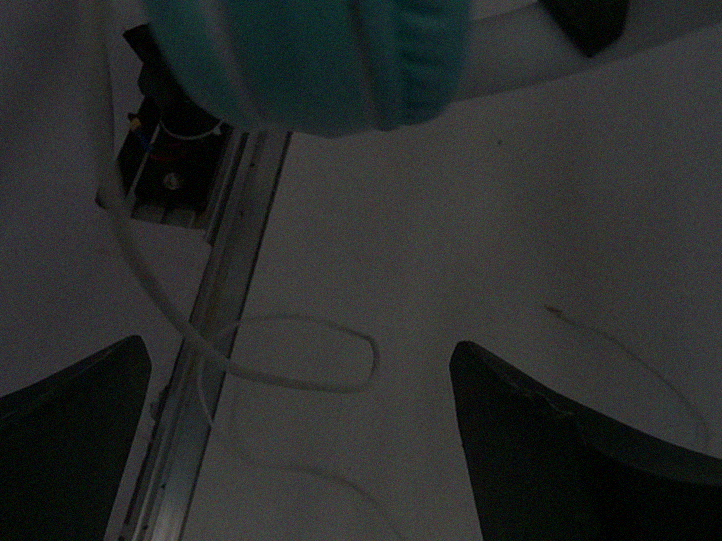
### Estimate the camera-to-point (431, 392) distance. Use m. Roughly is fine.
~0.44 m

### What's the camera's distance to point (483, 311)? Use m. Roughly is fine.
~0.48 m

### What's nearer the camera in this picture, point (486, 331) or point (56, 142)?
point (486, 331)

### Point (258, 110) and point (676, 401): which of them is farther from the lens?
point (676, 401)

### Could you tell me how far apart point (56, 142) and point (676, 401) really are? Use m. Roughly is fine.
~0.61 m

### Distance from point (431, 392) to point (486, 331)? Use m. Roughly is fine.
~0.07 m

